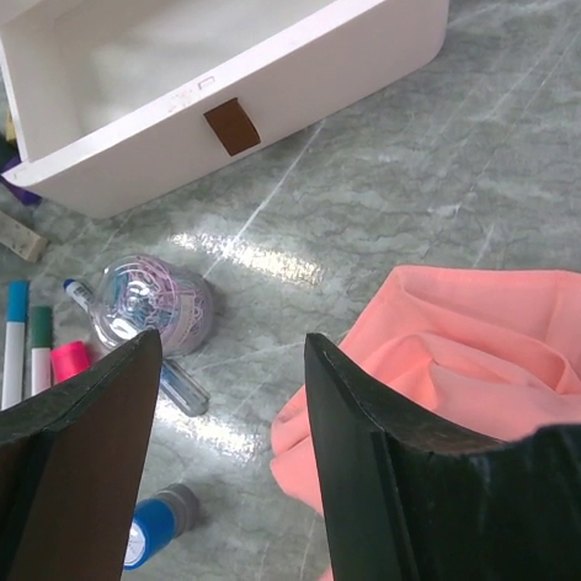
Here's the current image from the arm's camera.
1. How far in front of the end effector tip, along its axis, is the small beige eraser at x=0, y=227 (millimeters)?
The small beige eraser at x=0, y=227 is 184 mm ahead.
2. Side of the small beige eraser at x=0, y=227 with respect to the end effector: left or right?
Hmm, left.
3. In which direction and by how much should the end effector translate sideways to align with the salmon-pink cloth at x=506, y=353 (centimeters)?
I'd say 13.7 cm to the right.
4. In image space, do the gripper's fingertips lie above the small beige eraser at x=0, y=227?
No.
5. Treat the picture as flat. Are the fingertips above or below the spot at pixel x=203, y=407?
In the picture, the fingertips are above the spot at pixel x=203, y=407.
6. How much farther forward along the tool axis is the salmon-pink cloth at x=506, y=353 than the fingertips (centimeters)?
4.9 cm along the approach axis.
